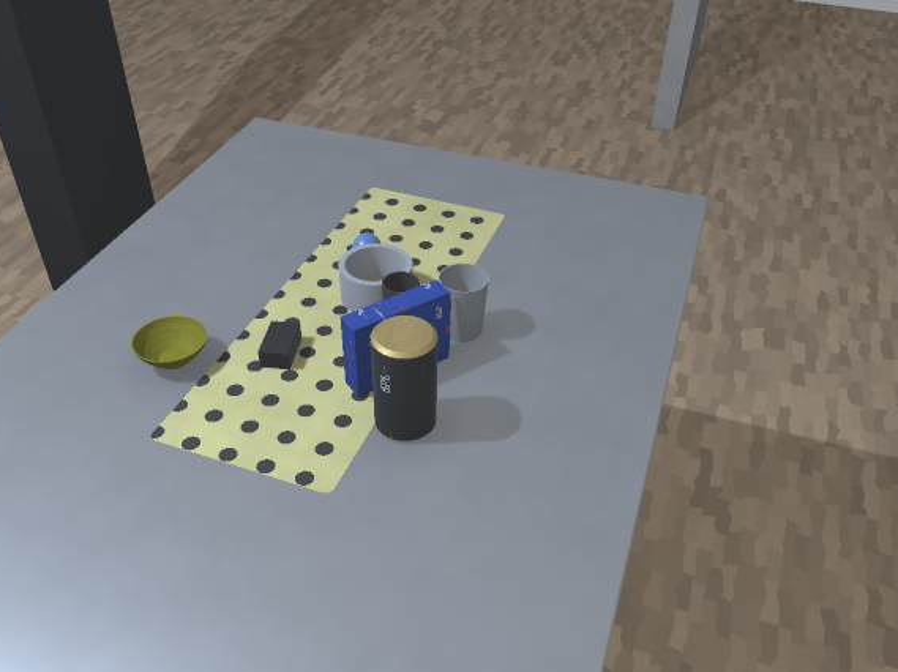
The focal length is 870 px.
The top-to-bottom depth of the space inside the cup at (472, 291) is 7.2 cm.
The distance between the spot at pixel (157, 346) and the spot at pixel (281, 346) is 14.9 cm.
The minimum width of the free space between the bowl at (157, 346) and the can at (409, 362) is 21.2 cm.
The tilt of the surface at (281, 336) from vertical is 90 degrees.
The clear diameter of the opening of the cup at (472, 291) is 5.6 cm.
